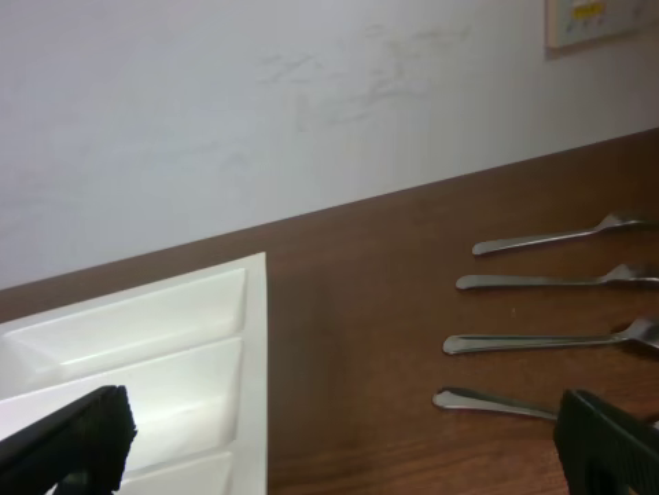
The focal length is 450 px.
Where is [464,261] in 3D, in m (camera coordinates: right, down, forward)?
(0.130, 0.014, 0.426)

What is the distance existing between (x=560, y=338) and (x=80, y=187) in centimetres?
58.9

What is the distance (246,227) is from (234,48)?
0.759 ft

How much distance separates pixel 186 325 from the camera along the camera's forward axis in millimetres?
426

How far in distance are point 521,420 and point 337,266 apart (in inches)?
9.69

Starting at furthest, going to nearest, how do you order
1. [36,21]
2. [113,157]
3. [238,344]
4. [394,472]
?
[113,157], [36,21], [238,344], [394,472]

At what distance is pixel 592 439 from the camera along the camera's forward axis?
0.080 m

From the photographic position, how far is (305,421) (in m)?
0.308

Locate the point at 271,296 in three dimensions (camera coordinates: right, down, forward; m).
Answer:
(-0.059, 0.049, 0.452)

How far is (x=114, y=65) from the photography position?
52.8 cm

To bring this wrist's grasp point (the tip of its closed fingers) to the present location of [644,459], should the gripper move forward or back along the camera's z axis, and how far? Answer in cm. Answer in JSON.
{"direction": "back", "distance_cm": 2.8}

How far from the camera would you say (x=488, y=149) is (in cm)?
59.3

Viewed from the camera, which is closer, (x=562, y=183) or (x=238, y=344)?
(x=238, y=344)

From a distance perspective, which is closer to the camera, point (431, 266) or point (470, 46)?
point (431, 266)

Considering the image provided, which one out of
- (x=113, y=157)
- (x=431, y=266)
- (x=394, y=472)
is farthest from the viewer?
(x=113, y=157)

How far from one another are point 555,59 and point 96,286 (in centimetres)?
63.8

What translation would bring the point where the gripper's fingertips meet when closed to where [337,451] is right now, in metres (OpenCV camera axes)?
(0.003, 0.095, 0.188)

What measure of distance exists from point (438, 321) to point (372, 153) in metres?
0.294

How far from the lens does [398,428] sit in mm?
287

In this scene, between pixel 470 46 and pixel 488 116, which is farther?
pixel 488 116

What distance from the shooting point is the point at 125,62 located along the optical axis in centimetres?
52.7

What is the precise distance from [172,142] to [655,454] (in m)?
0.591

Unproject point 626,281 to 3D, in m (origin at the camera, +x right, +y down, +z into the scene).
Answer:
(0.239, 0.027, 0.350)

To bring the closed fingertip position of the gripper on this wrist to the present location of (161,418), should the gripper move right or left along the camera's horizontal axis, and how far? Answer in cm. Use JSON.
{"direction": "left", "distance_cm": 13.0}

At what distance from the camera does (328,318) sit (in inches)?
15.75

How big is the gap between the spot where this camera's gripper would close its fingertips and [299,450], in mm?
219

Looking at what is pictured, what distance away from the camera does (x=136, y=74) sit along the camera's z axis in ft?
1.753
